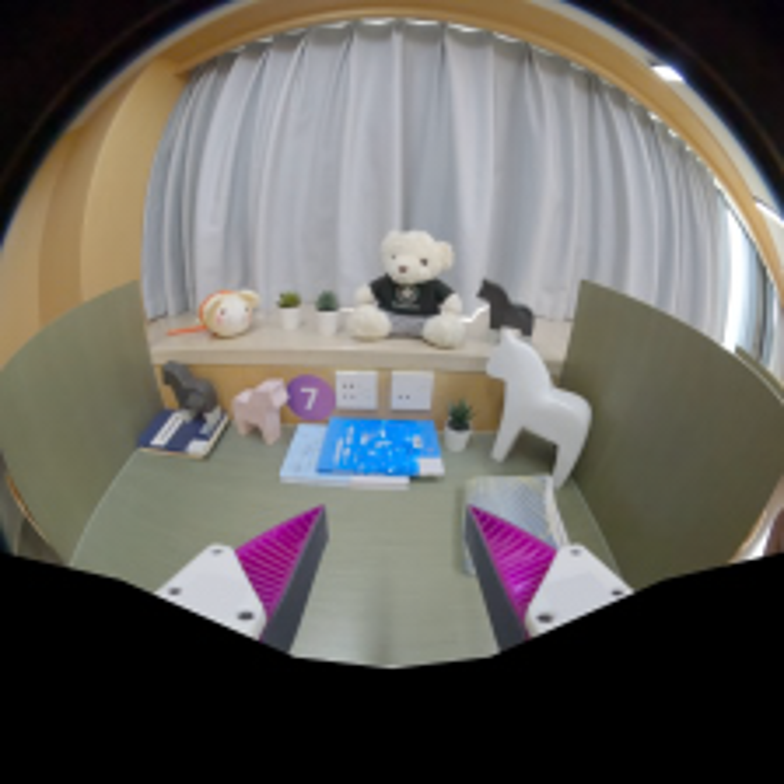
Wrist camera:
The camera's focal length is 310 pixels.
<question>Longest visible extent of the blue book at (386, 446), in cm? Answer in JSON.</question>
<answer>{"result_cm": 24}</answer>
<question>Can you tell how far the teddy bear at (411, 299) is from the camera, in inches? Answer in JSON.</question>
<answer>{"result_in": 25}</answer>
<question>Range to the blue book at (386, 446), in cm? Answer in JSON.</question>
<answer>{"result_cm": 62}</answer>
